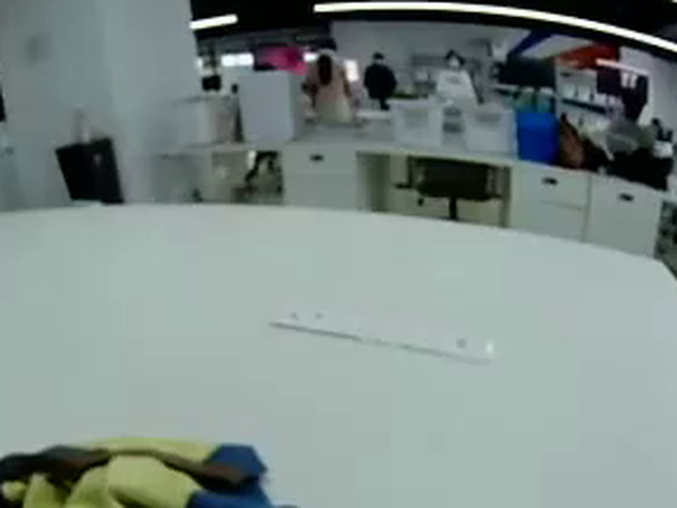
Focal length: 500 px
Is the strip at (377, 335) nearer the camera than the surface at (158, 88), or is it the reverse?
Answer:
strip at (377, 335)
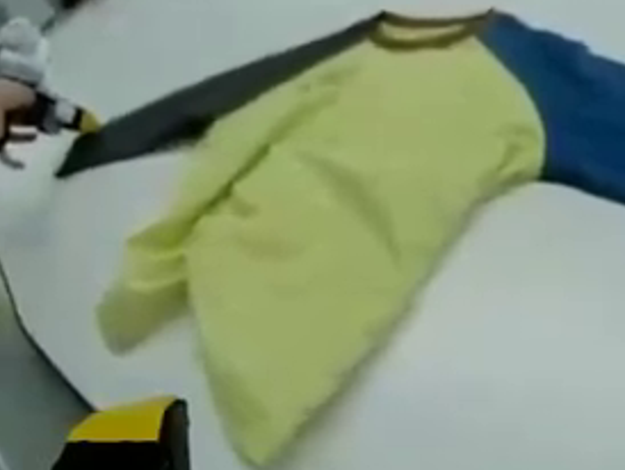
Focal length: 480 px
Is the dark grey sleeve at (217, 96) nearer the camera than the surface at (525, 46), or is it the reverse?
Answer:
surface at (525, 46)
